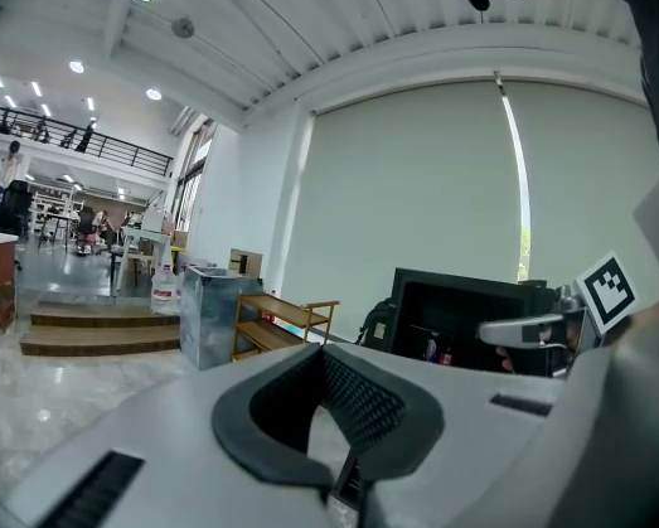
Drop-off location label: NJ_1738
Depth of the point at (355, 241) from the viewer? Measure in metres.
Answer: ~1.38 meters
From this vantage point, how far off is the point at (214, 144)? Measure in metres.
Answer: ~2.70 meters
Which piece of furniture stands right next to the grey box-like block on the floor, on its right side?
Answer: A brown cart with shelves stands next to the grey block.
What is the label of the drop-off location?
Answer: NJ_1738
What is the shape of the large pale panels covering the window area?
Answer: They are broad, flat and roughly rectangular.
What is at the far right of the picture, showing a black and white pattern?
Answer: It is a square marker tag with a black and white blocky pattern.
